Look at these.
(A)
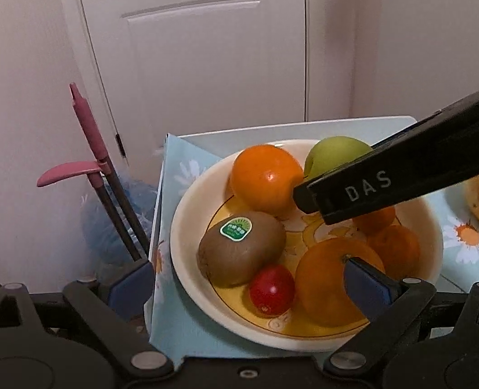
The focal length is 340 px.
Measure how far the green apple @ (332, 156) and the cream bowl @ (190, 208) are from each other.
11.9 centimeters
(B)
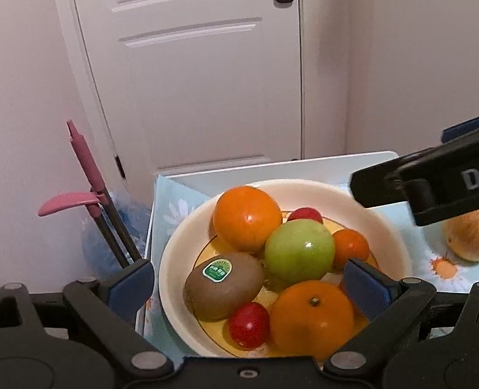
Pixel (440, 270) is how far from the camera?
26.7 centimeters
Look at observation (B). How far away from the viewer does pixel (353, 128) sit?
124.6 centimeters
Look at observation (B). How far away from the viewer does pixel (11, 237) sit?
67.0 centimeters
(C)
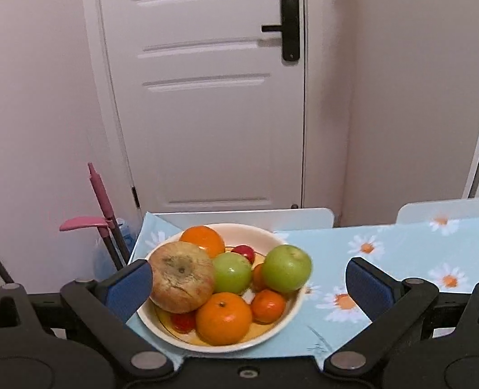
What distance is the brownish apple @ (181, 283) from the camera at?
30.3 centimeters
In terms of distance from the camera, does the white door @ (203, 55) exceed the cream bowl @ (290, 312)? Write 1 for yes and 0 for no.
1
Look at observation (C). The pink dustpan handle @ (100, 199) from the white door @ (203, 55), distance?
79.9 centimeters
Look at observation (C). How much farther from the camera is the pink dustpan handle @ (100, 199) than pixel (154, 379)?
52.7 centimeters
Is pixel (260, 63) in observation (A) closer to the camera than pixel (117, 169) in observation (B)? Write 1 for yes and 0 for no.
1
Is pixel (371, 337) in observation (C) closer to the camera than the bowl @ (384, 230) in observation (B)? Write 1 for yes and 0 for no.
1
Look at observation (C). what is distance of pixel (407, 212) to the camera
47.2 centimeters
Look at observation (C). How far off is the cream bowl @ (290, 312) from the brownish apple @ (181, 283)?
11.6 centimeters
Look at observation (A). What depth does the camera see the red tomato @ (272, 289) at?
20.1 centimeters
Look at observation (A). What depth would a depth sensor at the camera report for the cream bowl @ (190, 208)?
26.2 centimeters
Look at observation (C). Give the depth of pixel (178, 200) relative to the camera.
153.0 centimeters
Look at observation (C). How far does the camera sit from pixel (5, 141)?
70.5 centimeters
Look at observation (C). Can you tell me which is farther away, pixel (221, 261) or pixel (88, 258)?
Pixel (88, 258)
